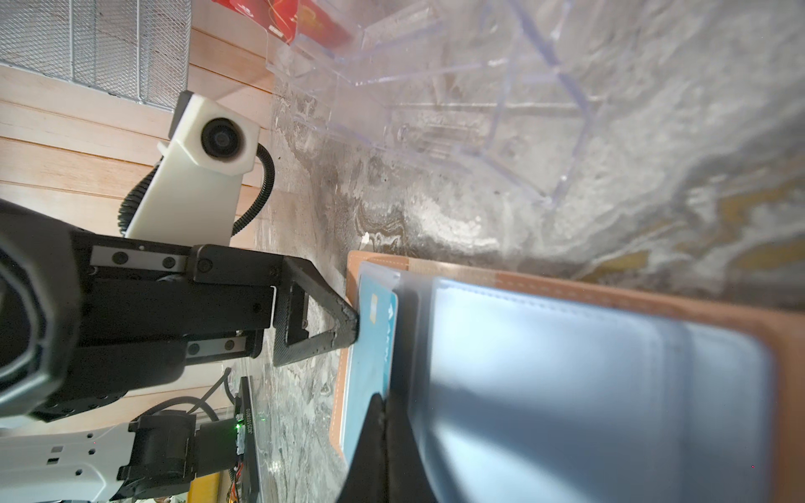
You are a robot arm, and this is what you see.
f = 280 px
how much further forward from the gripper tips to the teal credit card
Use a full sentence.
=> The forward offset of the teal credit card from the gripper's fingertips along the tool axis is 2.8 centimeters.
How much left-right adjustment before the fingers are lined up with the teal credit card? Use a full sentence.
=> The TCP must translate sideways to align with the teal credit card, by 0.8 centimeters to the left.
